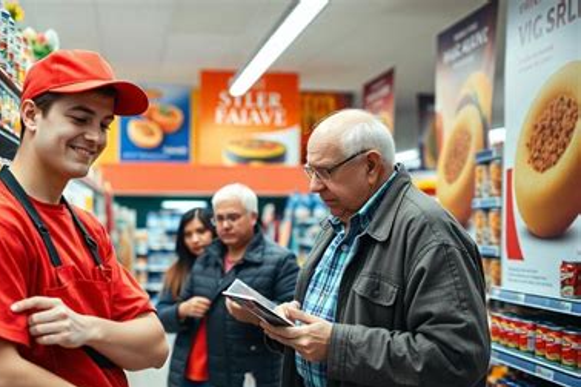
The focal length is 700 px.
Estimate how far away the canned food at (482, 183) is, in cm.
516.4
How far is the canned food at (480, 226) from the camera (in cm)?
527.0
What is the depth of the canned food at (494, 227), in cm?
505.9
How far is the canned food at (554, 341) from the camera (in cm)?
369.7
